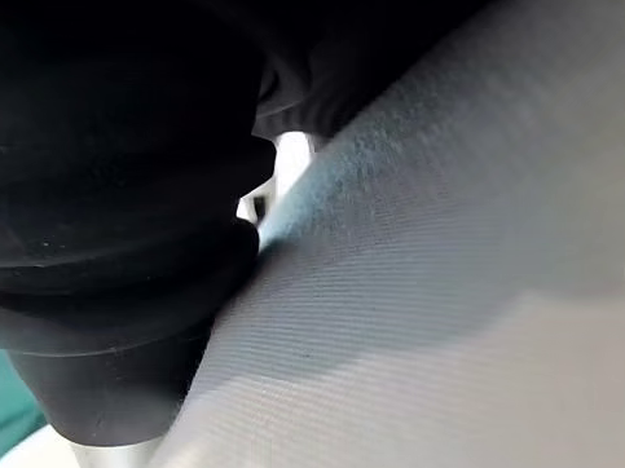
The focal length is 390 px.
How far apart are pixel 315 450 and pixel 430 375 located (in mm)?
29

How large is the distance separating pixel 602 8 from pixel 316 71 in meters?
0.043

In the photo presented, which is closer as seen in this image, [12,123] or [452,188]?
[12,123]

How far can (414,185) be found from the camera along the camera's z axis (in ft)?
0.257

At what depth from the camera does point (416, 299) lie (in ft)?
0.240

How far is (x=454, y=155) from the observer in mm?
72

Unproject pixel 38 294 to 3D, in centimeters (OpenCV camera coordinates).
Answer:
(-4.7, 1.0, 6.3)

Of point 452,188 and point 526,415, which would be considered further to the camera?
point 452,188

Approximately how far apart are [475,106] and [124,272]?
6.3cm

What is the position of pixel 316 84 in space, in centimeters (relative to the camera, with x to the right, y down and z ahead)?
(0.1, -2.8, 7.7)

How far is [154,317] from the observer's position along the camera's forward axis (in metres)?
0.063

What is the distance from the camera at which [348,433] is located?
68 millimetres

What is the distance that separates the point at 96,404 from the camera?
72 millimetres

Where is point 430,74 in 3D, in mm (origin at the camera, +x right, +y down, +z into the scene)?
(22, -29, 79)

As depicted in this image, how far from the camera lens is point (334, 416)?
7.0 centimetres

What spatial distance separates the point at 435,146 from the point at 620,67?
0.027 m

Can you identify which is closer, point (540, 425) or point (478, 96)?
point (540, 425)

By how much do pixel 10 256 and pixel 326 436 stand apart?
0.061m

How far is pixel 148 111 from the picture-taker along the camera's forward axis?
5.7cm

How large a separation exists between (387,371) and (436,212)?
30 millimetres

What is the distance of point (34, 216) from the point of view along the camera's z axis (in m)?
0.056
